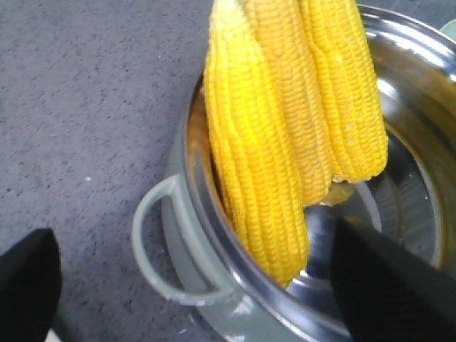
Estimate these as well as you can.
1. need to line the fingers up with the corn at pixel <250, 142>, which way, left or right?
right
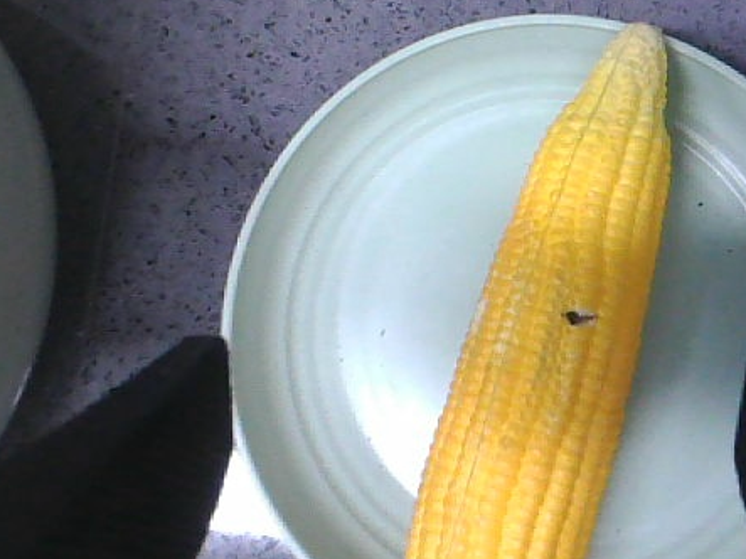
2. need to line the fingers up with the corn, which way, left or right?
right
